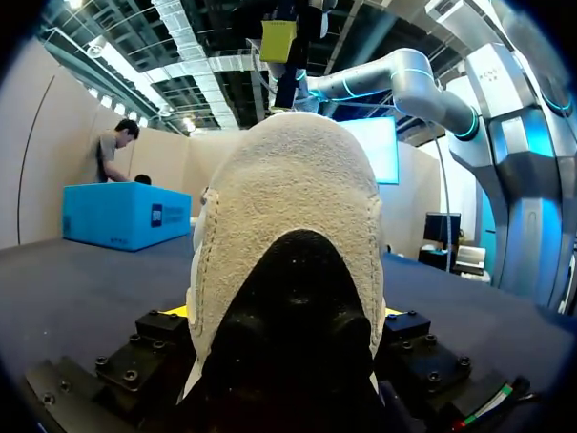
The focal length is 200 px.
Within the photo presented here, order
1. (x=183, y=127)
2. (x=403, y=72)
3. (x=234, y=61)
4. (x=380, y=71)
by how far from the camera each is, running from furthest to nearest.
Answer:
(x=183, y=127), (x=234, y=61), (x=380, y=71), (x=403, y=72)

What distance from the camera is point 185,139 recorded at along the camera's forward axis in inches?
97.62

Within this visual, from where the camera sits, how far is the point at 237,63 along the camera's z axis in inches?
132.45

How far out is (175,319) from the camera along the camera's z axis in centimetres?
7.0

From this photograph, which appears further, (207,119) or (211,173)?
(207,119)

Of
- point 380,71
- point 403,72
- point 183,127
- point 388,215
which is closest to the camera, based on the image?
point 403,72

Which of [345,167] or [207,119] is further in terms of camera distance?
[207,119]

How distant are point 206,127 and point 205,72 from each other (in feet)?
7.39

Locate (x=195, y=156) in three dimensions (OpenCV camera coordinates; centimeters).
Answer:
(-130.9, -85.2, 254.5)

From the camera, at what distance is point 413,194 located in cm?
218.8

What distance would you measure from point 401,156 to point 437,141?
202.5 centimetres

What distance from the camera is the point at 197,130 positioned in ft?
18.27

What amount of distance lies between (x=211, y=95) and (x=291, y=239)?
5.79 m

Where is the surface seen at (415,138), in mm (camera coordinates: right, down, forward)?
(3050, -1901, 3907)

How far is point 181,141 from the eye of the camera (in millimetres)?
2430

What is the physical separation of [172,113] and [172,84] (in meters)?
1.18

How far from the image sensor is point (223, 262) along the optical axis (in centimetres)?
6.1

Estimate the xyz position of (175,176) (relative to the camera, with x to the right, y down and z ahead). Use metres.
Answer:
(-1.562, -0.563, 2.443)

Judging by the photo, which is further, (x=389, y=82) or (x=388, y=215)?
(x=388, y=215)

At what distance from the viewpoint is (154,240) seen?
1.323ft

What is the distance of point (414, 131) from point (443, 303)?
17.042 feet

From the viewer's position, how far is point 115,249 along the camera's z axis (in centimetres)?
30.4

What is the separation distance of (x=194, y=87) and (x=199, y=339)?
19.754 ft
